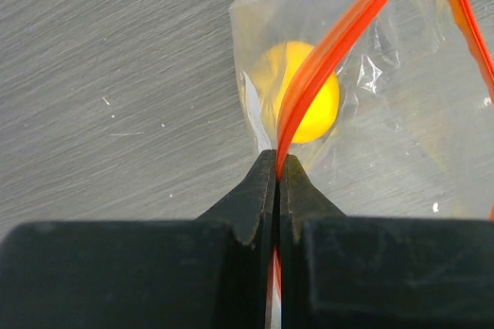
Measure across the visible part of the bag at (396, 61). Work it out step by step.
Real span ≈ 22.6 cm
Opposite edges: (241, 103), (482, 39)
Span in pixels = sqrt((482 - 241)^2 + (103 - 39)^2) = 249 px
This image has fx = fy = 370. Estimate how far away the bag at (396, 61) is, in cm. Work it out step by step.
Distance from the camera = focal length * real span / span in pixels = 370 * 22.6 / 249 = 33.6 cm
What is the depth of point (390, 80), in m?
0.340
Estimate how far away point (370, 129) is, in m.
0.347
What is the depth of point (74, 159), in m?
0.394
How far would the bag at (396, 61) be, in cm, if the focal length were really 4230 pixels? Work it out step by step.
Distance from the camera = focal length * real span / span in pixels = 4230 * 22.6 / 249 = 383.9 cm
